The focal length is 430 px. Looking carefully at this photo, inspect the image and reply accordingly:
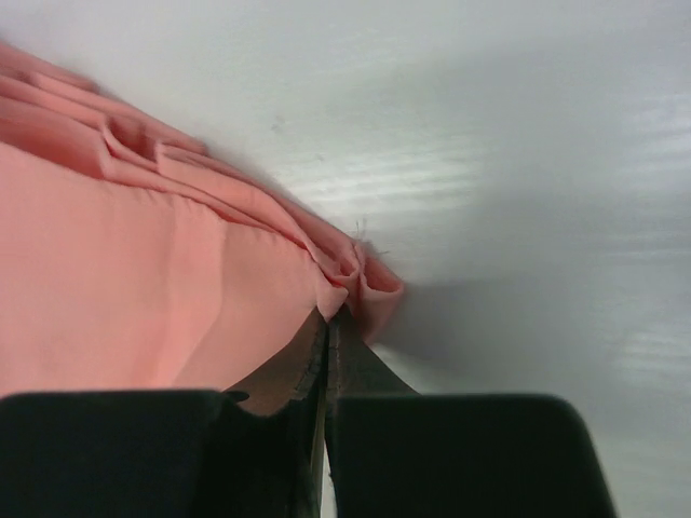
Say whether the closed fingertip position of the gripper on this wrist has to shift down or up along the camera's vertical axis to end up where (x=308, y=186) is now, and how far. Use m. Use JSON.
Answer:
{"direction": "up", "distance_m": 0.045}

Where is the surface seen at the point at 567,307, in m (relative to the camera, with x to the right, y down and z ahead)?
(0.062, 0.013, 0.120)

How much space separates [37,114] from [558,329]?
19.6 centimetres

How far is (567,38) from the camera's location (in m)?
0.107

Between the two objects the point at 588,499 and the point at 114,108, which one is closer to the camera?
the point at 588,499

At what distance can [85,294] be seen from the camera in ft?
0.546

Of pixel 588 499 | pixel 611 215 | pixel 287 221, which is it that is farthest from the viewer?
pixel 287 221

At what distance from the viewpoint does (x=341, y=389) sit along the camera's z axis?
7.9 centimetres

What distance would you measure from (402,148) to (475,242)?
36 millimetres

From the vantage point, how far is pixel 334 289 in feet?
0.440

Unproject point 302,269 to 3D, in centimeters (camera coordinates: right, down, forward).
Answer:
(-1.5, 0.2, 14.2)

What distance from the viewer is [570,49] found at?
0.107m

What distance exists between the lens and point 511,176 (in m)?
0.119

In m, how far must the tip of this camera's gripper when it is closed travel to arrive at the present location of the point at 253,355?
0.031

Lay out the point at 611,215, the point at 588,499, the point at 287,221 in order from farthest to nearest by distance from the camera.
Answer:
the point at 287,221, the point at 611,215, the point at 588,499

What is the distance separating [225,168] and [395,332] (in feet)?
0.266

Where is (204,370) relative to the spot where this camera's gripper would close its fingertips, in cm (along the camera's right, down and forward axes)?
(-4.7, 2.1, 0.8)

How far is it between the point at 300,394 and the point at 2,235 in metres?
0.169

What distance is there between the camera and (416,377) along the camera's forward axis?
14.4 centimetres

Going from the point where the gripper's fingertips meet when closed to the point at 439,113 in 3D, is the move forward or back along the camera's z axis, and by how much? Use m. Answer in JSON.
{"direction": "back", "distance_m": 0.026}

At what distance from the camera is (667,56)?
0.329ft

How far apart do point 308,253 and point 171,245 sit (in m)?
0.052

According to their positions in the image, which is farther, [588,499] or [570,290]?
[570,290]

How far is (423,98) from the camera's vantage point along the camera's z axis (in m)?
0.124

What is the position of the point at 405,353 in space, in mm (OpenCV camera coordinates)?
(20, 31, 144)

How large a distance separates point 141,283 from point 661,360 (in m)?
0.168
